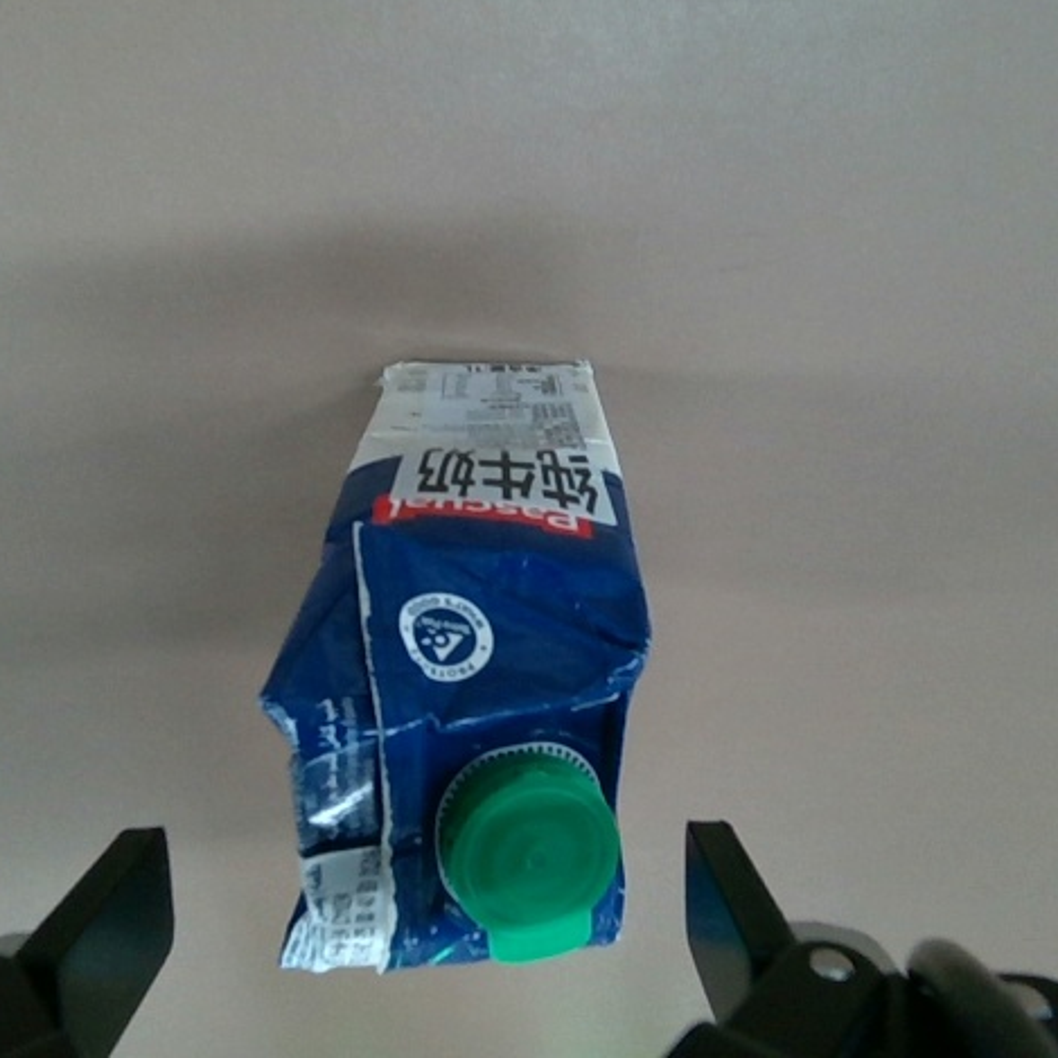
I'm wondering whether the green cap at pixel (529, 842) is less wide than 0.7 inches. no
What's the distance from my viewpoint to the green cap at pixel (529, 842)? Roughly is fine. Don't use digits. six inches
